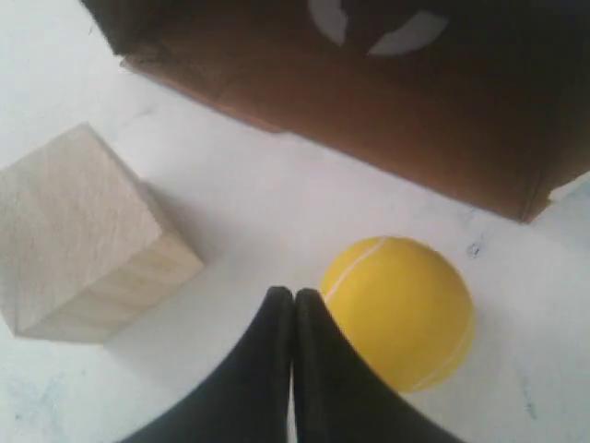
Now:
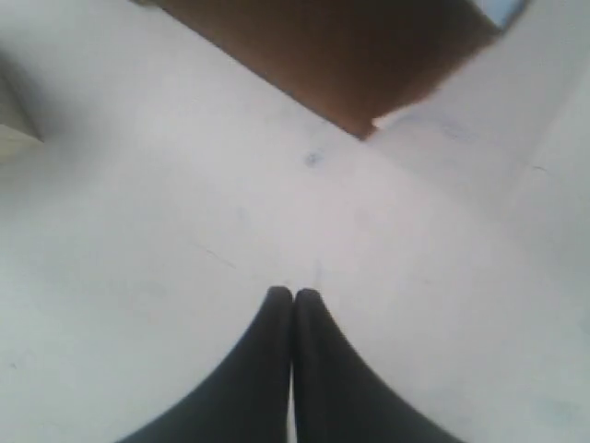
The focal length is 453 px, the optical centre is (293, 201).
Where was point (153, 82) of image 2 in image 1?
[300, 196]
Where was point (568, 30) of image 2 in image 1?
out of view
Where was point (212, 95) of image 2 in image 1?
[357, 200]
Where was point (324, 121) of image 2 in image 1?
[475, 209]
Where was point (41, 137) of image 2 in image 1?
[205, 261]
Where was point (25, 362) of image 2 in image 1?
out of view
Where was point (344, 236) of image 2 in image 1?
[529, 330]
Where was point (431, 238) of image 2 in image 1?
out of view
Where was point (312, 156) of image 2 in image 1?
[473, 246]
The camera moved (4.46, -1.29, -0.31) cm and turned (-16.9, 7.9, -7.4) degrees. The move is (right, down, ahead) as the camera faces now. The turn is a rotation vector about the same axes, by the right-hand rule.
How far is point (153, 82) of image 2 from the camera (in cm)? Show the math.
Same point in image 1: (300, 196)
Lens distortion: small
Corrected for the turn = (300, 196) rotated by (16.9, -7.9, 7.4) degrees = (245, 54)
Parallax in x = 245 - 153 = 92 px
Pixels from centre = 245 - 293 = -48 px
Depth = (focal length × move right - pixels from centre × move ahead) / parallax = (453 × 4.46 - (-48) × (-0.31)) / 92 = (2020.38 - 14.88) / 92 = 2005.5 / 92 = 21.8 cm
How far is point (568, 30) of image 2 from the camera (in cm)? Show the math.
Same point in image 1: out of view, so can't triangulate
Depth ≈ 24.7 cm
